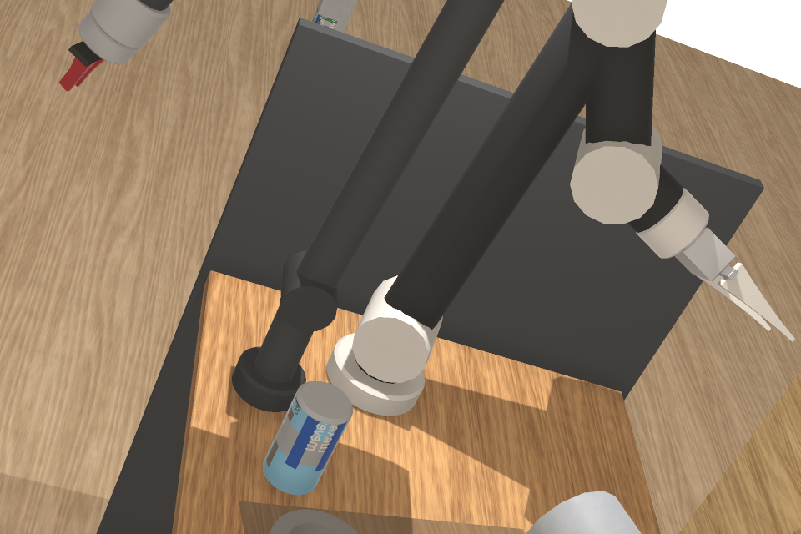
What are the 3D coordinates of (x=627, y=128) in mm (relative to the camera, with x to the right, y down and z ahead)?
(246, -149, 1416)

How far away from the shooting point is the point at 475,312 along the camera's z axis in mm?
1806

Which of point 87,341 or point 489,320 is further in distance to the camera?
point 87,341

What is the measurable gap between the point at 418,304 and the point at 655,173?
33.2 centimetres

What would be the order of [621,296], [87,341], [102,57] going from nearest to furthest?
[102,57] → [621,296] → [87,341]

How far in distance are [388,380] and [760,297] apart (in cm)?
45.6

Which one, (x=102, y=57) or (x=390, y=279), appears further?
(x=390, y=279)

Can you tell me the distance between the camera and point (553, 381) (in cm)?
185.5

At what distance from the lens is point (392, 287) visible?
1.603m

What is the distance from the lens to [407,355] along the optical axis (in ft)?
5.226

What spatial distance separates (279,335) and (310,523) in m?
0.242

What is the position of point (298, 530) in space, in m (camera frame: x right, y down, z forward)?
(-0.108, 0.277, 1.381)

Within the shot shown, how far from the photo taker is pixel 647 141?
143.8 centimetres

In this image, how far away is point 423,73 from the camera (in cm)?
133.6

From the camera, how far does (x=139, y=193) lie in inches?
131.78

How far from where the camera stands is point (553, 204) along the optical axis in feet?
5.607

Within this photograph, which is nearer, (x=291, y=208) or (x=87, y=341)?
(x=291, y=208)

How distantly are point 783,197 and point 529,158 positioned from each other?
379.1 cm

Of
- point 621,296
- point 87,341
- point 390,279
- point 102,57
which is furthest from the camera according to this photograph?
point 87,341

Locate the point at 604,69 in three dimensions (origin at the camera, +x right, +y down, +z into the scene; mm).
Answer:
(216, -209, 1387)

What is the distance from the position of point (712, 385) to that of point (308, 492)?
2.442 m

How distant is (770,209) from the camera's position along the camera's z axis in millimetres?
4862

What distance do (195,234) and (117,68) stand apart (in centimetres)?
76.9
